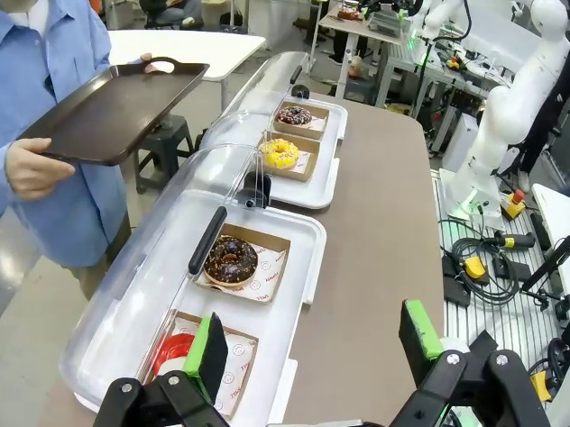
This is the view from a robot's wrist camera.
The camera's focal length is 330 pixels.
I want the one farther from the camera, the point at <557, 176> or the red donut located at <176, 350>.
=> The point at <557, 176>.
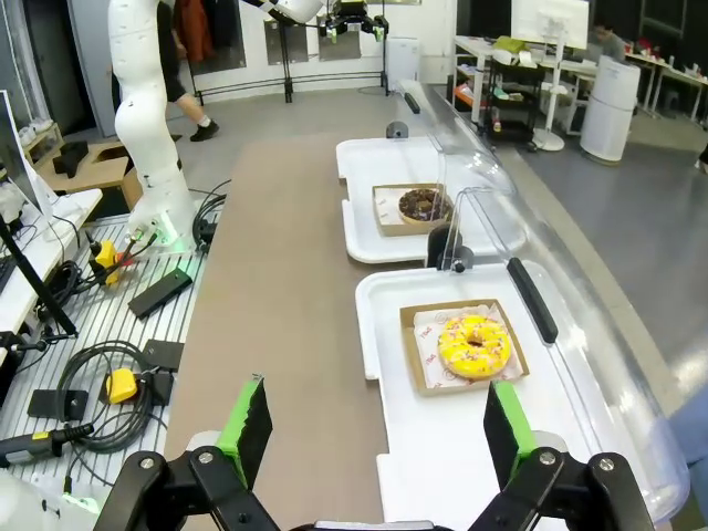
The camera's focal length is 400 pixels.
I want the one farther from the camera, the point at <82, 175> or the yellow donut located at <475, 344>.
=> The point at <82, 175>.
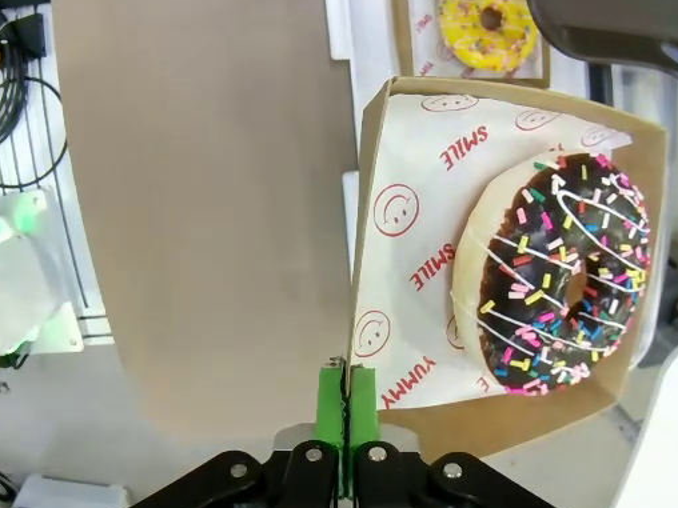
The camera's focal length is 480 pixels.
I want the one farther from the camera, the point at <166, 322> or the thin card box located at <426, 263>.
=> The point at <166, 322>.
